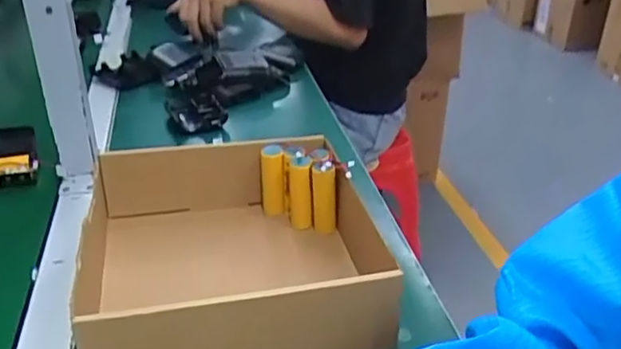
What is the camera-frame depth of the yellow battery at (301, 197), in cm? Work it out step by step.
Edges: (299, 157), (300, 229)
Physical span across the view ≈ 7.0 cm
Apparent span = √((300 - 299)² + (229 - 157)²) = 72 px
Focal length ≈ 620 px
Distance = focal length · physical span / apparent span = 620 · 7.0 / 72 = 60.3 cm
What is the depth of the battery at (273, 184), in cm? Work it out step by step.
Edges: (271, 144), (273, 215)
Physical span across the view ≈ 7.2 cm
Apparent span = √((273 - 271)² + (215 - 144)²) = 71 px
Distance = focal length · physical span / apparent span = 620 · 7.2 / 71 = 62.9 cm
